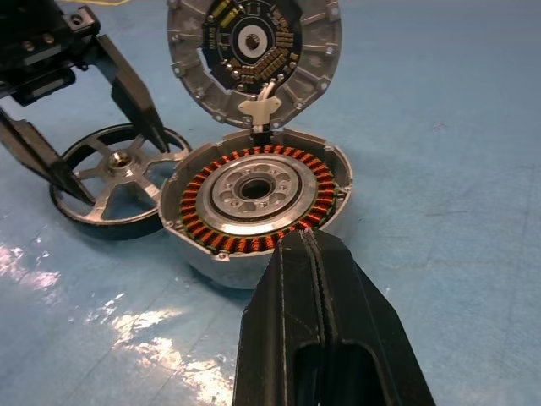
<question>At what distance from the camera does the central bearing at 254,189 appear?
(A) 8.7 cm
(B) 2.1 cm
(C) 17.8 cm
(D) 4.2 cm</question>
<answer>(C) 17.8 cm</answer>
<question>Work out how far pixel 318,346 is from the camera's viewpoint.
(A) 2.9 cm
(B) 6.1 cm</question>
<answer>(B) 6.1 cm</answer>
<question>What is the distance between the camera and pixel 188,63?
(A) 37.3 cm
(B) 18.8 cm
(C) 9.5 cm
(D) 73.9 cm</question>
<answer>(B) 18.8 cm</answer>
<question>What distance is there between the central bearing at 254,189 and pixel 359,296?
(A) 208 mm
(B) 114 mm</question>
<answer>(B) 114 mm</answer>
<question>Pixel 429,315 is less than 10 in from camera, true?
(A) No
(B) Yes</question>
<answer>(B) Yes</answer>
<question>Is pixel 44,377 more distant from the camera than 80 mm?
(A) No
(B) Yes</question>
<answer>(B) Yes</answer>
